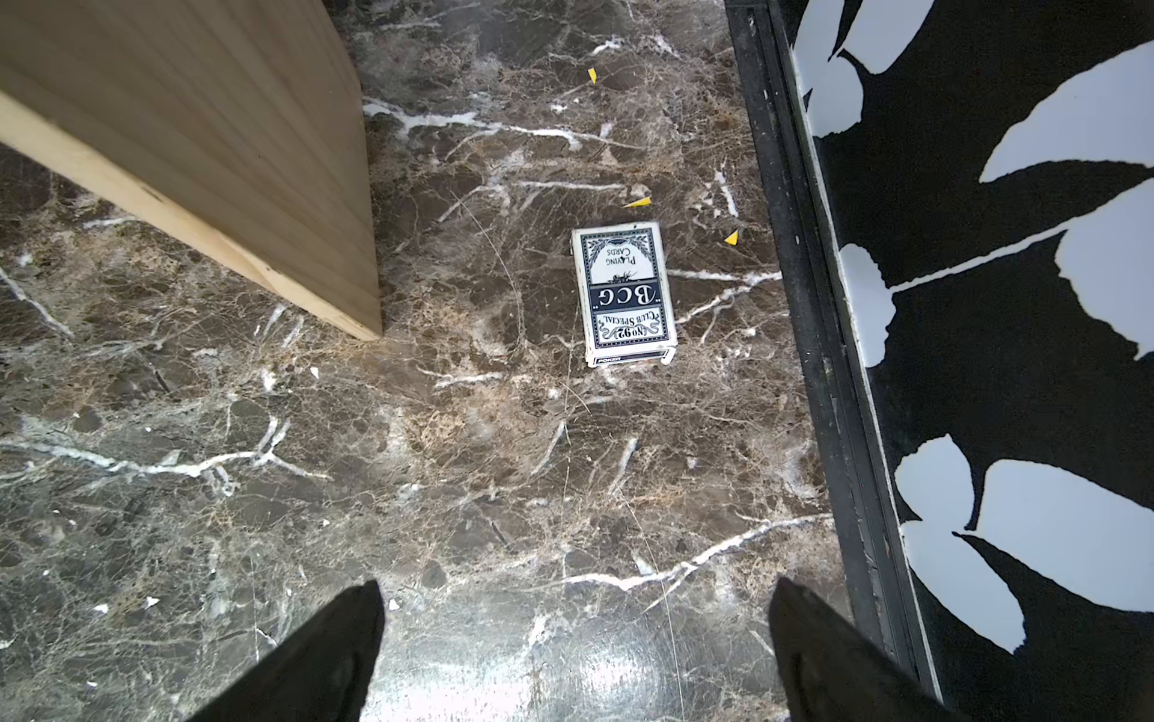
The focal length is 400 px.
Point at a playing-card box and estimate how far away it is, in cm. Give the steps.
Location: (622, 284)
Endpoints: (616, 225), (632, 360)
Span in the image = √((632 − 616)² + (360 − 225)²) = 136 px
Actual span ≈ 9.4 cm
Depth = focal length × actual span / span in the image = 400 × 9.4 / 136 = 27.6 cm
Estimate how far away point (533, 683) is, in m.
0.27
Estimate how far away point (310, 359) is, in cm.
28.8
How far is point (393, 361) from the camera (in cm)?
29.2
